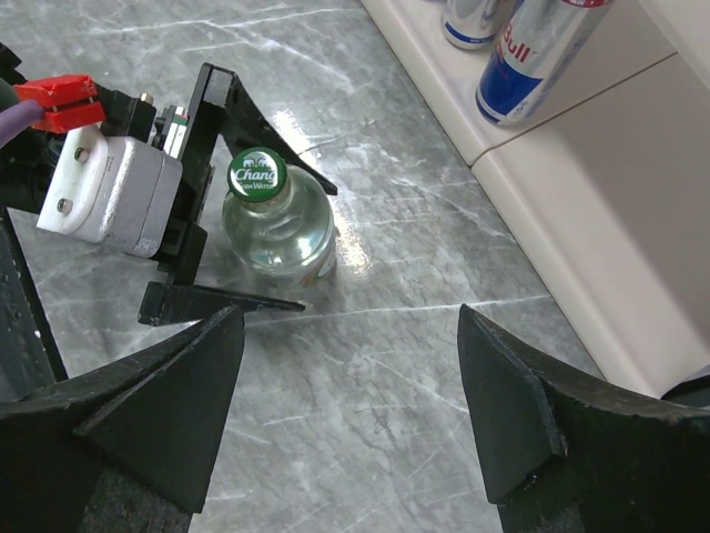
**Question:** What width must the gripper clear to close on the bottle at (277, 211) in inches?
**Answer:** 2.4 inches

**Question:** What width must the gripper clear to close on the green cap in inches?
**Answer:** 1.0 inches

**Question:** For the log: distance between the bottle at (277, 211) and the green cap at (257, 171) in inches?
**Answer:** 0.9 inches

**Question:** Do you think the Red Bull can at (546, 33) or the bottle at (277, 211) is closer to the camera?
**Answer:** the bottle

